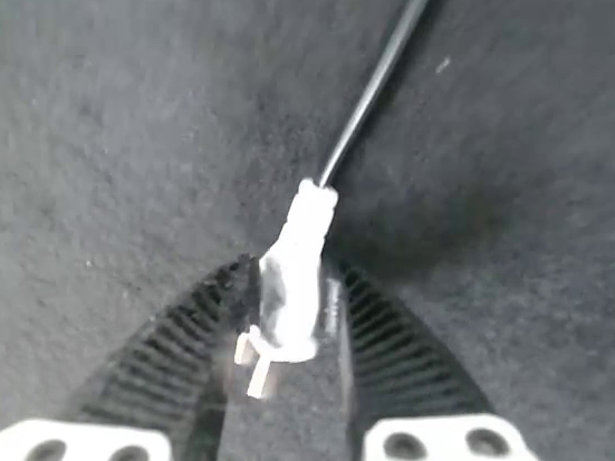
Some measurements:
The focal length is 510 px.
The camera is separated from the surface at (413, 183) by 0.105 metres.
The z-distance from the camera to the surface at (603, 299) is 0.104 metres.
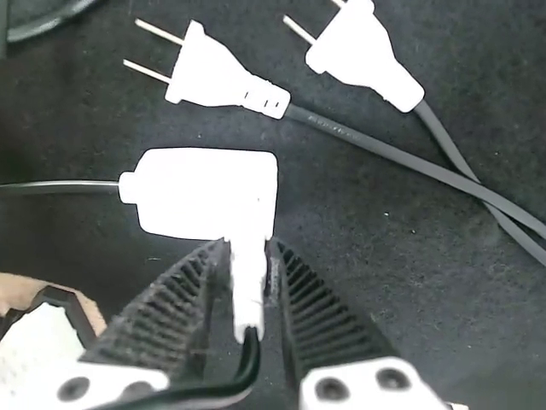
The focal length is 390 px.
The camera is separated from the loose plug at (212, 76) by 0.129 metres.
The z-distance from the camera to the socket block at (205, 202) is 0.139 metres.
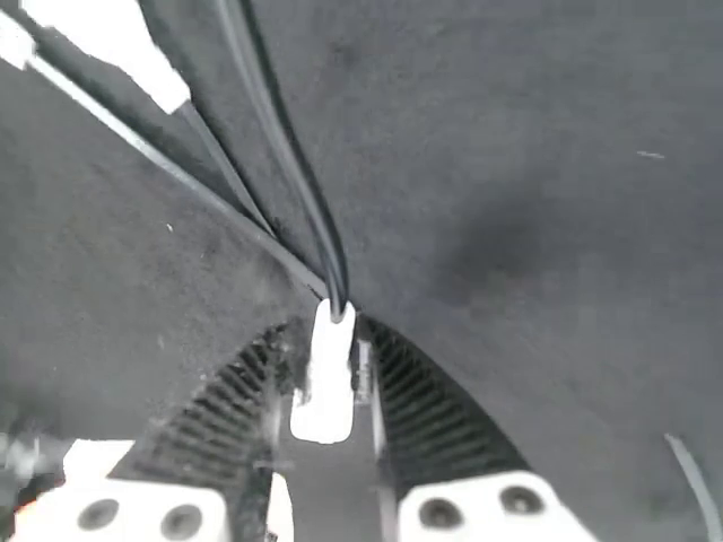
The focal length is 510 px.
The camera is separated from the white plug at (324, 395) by 0.121 metres.
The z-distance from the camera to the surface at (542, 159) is 0.144 metres.
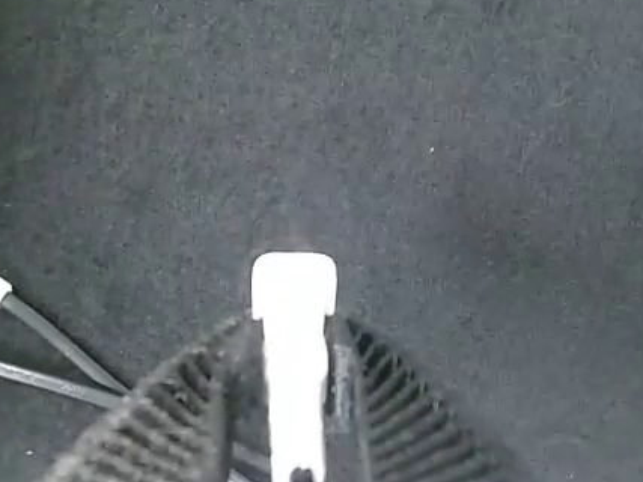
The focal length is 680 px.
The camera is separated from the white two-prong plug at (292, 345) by 0.122 metres.
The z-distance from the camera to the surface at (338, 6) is 0.191 metres.
